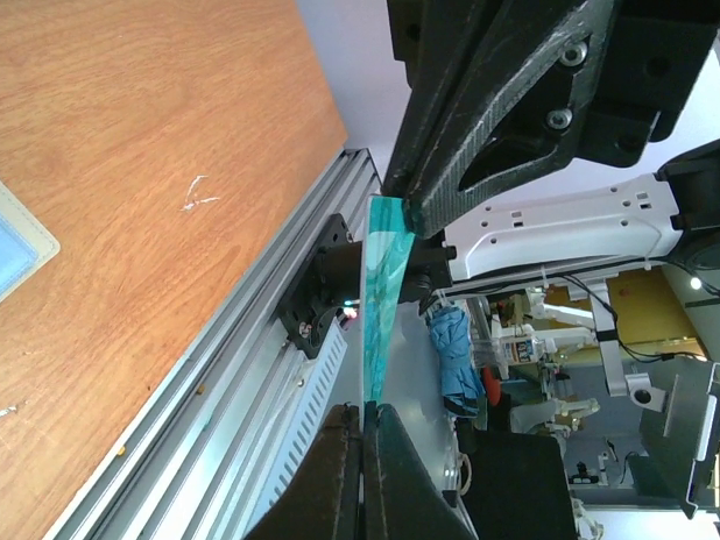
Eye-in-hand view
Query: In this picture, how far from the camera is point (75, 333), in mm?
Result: Looking through the camera, point (75, 333) is about 243 mm away.
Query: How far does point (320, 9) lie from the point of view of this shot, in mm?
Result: The estimated depth of point (320, 9) from the camera is 619 mm.
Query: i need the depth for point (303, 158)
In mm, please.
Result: The z-distance from the camera to point (303, 158) is 534 mm.
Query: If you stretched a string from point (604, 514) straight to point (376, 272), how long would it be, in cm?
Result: Between point (604, 514) and point (376, 272), the distance is 344.0 cm.
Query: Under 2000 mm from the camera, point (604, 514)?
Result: no
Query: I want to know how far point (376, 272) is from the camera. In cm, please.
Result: Along the camera's viewing axis, point (376, 272) is 10.6 cm out.
